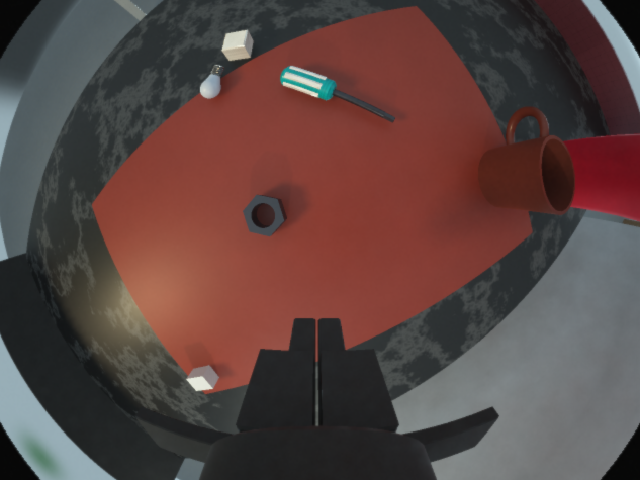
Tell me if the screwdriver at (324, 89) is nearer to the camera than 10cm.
No.
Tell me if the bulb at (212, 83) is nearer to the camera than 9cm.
No.
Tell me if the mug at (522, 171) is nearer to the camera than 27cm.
Yes.
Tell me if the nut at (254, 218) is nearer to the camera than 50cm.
Yes.
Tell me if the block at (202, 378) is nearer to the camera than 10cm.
No.
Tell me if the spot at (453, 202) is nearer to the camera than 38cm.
Yes.
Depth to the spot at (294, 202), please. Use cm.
20.0cm.
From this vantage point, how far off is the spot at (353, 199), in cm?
19.9cm.
